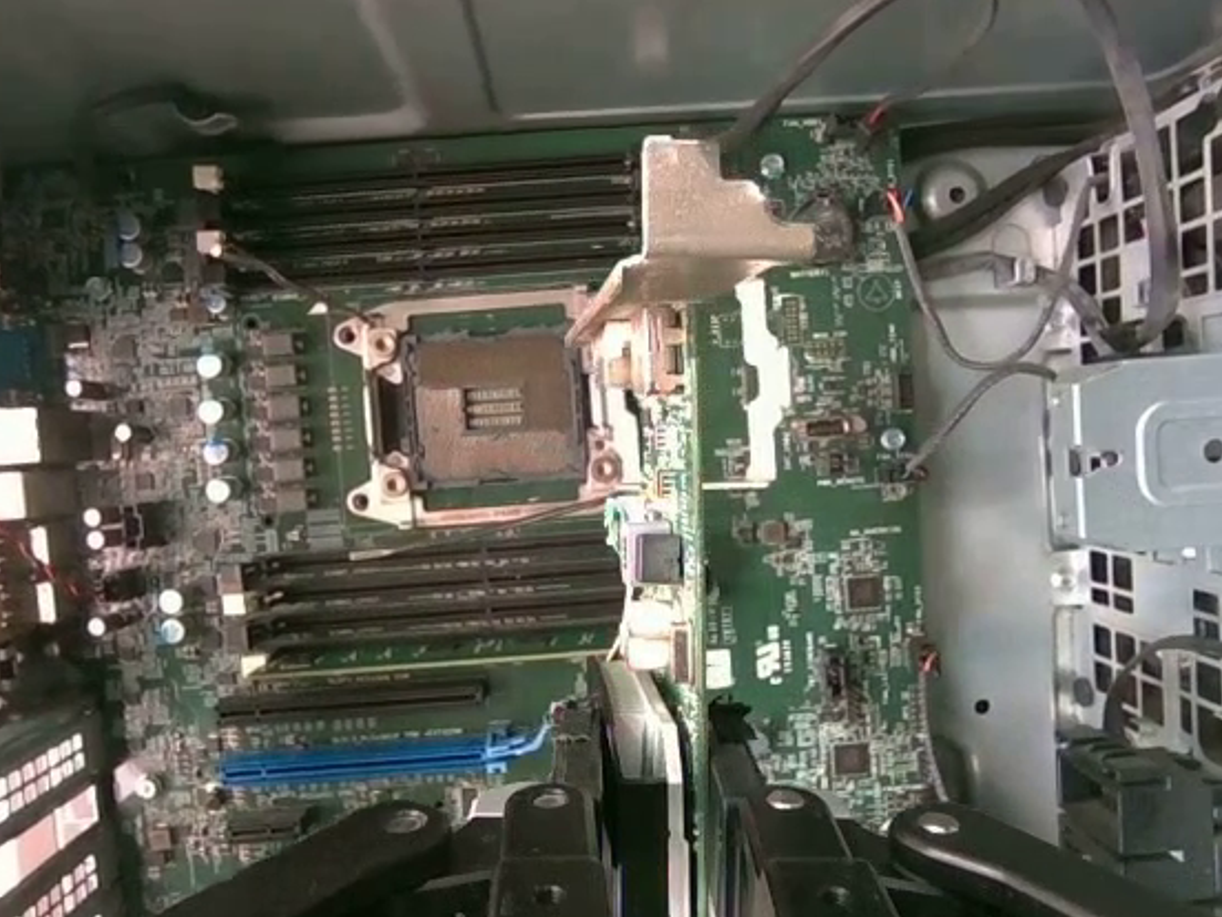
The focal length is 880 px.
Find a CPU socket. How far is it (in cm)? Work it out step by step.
Pixel: (483, 415)
Opposite edges: (476, 298), (494, 518)
Size in the image = √((494 - 476)² + (518 - 298)²) = 221 px
Actual size ≈ 7.4 cm
Depth = focal length × actual size / size in the image = 880 × 7.4 / 221 = 29.5 cm
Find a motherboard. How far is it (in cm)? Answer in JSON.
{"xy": [361, 521], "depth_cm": 29.4}
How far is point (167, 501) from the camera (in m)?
0.292
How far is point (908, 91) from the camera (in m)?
0.276
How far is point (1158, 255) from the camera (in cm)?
21.6
